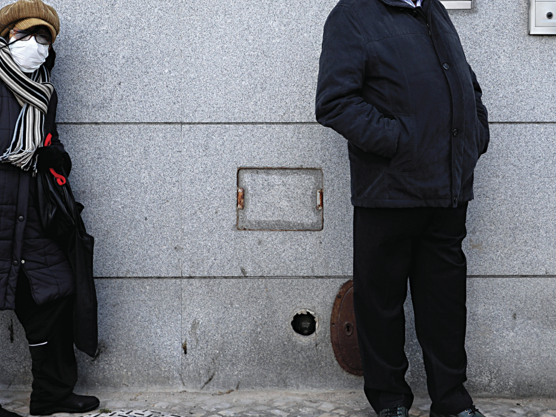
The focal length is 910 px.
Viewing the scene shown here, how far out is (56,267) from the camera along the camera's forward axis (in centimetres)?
419

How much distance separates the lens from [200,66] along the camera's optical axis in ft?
14.5

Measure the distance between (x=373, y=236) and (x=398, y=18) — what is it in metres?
0.92

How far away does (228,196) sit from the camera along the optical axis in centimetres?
448

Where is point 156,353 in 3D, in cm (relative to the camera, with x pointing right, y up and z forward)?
(-59, -70, 459)

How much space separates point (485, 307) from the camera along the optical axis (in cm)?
439

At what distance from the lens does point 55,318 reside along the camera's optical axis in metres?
4.25

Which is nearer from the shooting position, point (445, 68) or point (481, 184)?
point (445, 68)

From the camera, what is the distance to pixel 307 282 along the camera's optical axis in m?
4.48

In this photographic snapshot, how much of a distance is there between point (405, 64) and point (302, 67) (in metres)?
0.85

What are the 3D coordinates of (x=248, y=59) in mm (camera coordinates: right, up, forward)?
(-142, 719, 4383)

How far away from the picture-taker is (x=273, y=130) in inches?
174

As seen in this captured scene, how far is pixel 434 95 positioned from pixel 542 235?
112 centimetres

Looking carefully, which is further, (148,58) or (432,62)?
(148,58)

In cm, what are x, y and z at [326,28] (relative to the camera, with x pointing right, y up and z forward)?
(20, 75, 375)

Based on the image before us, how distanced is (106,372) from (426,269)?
5.60 ft

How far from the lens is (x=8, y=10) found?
405 cm

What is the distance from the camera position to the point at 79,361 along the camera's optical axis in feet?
15.1

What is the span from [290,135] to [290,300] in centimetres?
80

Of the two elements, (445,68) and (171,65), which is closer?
(445,68)

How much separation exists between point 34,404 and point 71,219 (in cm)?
87
